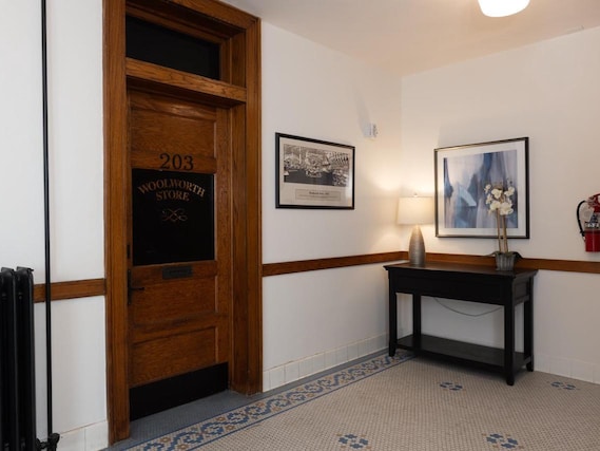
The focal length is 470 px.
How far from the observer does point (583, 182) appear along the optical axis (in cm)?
339

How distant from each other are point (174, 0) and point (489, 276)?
2726 mm

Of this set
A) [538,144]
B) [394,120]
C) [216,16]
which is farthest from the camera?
[394,120]

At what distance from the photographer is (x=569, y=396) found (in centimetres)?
310

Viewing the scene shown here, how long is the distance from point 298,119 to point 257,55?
0.55 metres

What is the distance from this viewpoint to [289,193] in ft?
11.0

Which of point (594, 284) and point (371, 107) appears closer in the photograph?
point (594, 284)

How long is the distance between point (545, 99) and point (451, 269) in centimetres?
147

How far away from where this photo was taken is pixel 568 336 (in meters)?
3.47

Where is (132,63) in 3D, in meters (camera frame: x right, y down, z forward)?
(-0.90, -0.87, 2.51)

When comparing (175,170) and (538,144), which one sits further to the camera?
(538,144)

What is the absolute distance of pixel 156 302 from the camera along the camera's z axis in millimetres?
2860

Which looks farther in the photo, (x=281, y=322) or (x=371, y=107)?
(x=371, y=107)

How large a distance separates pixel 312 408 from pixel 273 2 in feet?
8.32

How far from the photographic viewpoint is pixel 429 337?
4143 mm

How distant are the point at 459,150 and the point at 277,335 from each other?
2186 millimetres

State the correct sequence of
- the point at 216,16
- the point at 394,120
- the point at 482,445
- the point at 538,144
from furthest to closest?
the point at 394,120 → the point at 538,144 → the point at 216,16 → the point at 482,445

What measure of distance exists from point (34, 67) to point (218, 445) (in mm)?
2070

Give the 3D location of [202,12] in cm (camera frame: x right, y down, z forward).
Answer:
(-58, -128, 281)

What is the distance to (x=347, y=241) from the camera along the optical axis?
386 centimetres

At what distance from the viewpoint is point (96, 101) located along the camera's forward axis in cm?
237

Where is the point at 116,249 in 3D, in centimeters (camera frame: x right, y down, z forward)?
(-96, 13, 243)

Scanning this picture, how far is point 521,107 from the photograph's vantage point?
3688 mm
